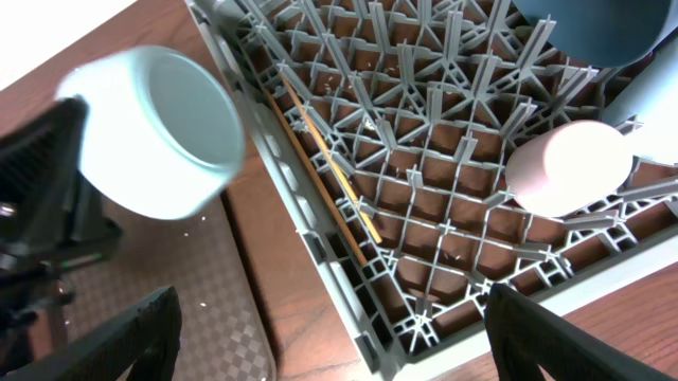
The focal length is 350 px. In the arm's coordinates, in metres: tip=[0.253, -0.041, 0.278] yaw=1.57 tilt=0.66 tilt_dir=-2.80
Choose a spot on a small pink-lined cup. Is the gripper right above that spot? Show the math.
Small pink-lined cup: pixel (568, 168)
Spot straight below the gripper: (404, 269)
Error right in the picture ≈ 0.127 m
Error up in the picture ≈ 0.077 m
Picture right, in the arm's axes = (cos(yaw), sin(yaw)) = (cos(1.57), sin(1.57)) = (0.001, 1.000)
Picture up, in the arm's axes = (-sin(yaw), cos(yaw)) = (-1.000, 0.001)
Move = error right × picture right + error up × picture up = 0.127 × (0.001, 1.000) + 0.077 × (-1.000, 0.001) = (-0.077, 0.127) m
Goal = tip + move = (0.253, -0.041) + (-0.077, 0.127) = (0.176, 0.086) m
Length of the move = √((-0.077)² + 0.127²) = 0.149 m
Lined up (within 0.02 m)? 0.149 ≥ 0.02, so no
